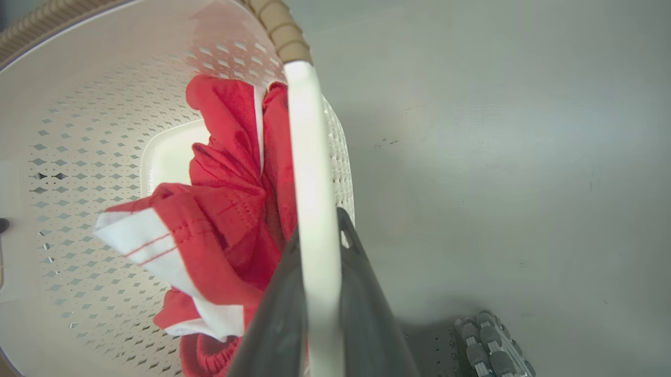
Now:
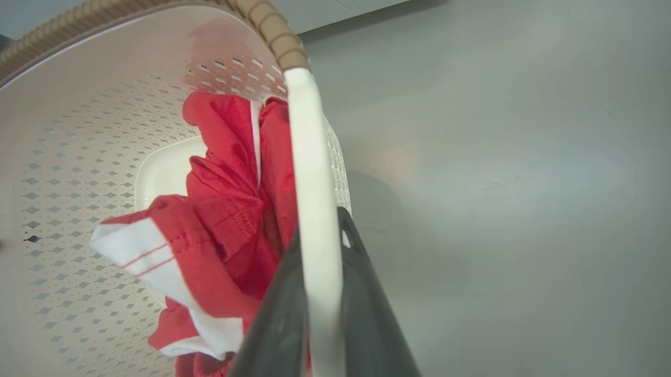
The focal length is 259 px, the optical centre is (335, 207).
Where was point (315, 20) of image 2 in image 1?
out of view
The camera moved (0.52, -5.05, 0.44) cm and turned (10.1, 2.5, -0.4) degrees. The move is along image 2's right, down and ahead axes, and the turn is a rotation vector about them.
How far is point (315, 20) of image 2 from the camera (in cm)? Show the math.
Same point in image 1: out of view, so can't triangulate
Depth by eye ≈ 27.9 cm
